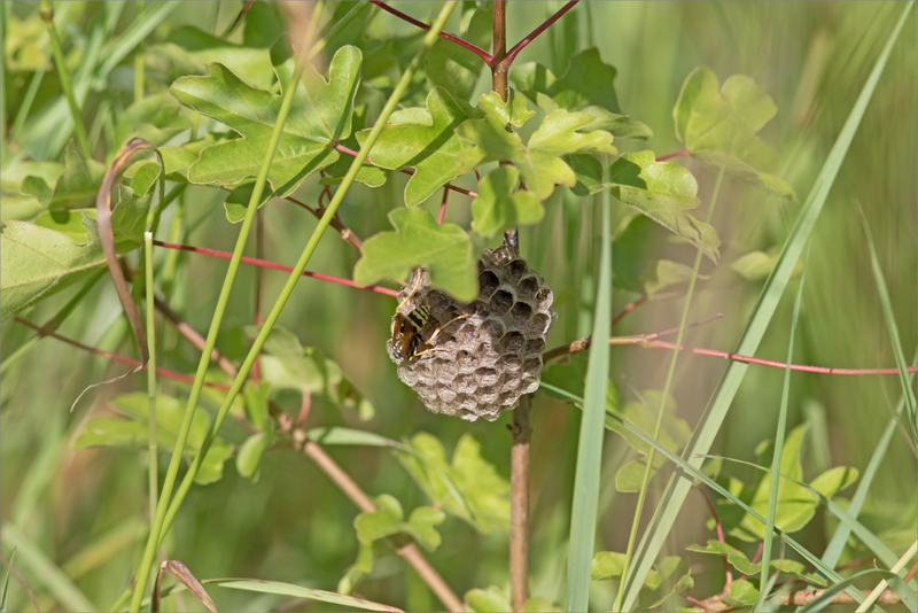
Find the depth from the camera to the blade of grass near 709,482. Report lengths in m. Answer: 0.177 meters.
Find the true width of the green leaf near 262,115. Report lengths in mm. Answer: 39 millimeters.
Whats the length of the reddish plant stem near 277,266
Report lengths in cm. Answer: 6.1 centimeters.
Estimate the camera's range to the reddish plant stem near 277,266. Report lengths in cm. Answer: 21.3 centimeters.
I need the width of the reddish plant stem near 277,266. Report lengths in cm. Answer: 0.1 centimeters.
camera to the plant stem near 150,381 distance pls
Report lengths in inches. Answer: 7.6 inches.
